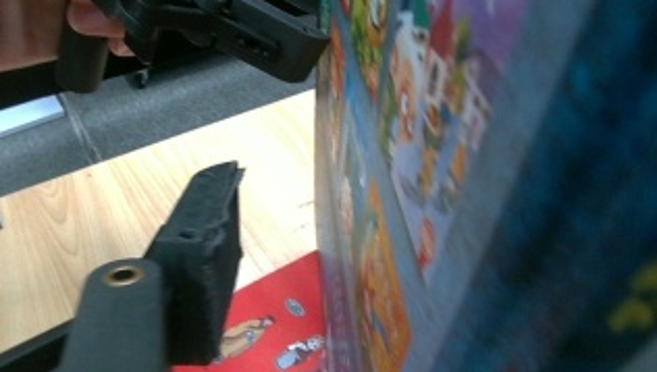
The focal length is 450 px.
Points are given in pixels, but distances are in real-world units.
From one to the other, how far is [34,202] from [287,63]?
31.8 centimetres

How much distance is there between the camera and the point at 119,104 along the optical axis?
4.817 ft

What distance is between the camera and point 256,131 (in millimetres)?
468

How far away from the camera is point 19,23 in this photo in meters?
0.214

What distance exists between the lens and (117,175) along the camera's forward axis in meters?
0.408

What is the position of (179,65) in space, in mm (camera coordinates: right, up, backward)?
(-568, 460, -1660)

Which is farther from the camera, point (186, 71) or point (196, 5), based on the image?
point (186, 71)

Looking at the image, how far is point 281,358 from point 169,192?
0.199m

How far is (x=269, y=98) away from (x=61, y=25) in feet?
4.370

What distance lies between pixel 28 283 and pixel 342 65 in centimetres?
30.7

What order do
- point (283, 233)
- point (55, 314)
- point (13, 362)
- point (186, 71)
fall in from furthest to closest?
point (186, 71), point (283, 233), point (55, 314), point (13, 362)

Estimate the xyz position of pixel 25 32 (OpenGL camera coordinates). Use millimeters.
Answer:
(-158, 81, -219)

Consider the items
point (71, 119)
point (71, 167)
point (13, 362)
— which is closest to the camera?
point (13, 362)

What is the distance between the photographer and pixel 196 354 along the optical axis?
0.257 ft

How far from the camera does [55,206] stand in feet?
1.230

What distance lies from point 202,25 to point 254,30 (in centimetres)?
2.0

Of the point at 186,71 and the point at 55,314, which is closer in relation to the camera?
the point at 55,314

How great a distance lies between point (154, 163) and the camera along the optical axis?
423 millimetres

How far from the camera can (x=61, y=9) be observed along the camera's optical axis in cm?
22.6

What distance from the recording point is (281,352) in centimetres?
27.1

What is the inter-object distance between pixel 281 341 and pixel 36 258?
0.214 metres

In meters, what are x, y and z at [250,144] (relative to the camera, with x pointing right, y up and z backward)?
(-0.080, 0.042, -0.453)
